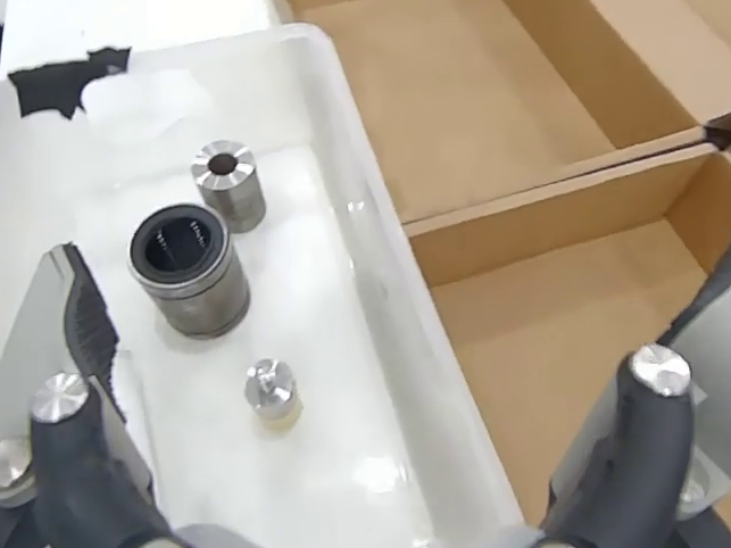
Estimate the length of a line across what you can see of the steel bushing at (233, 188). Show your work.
Actual size ~ 6.0 cm
Edges: (211, 144), (254, 228)
Size in pixels = sqrt((254 - 211)**2 + (228 - 144)**2) = 94 px
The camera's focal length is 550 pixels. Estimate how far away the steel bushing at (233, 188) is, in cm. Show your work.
Distance = focal length * actual size / size in pixels = 550 * 6.0 / 94 = 35.1 cm
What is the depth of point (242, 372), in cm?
30.8
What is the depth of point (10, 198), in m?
0.293
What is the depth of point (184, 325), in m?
0.299
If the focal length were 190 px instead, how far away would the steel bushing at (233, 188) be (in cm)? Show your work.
Distance = focal length * actual size / size in pixels = 190 * 6.0 / 94 = 12.1 cm
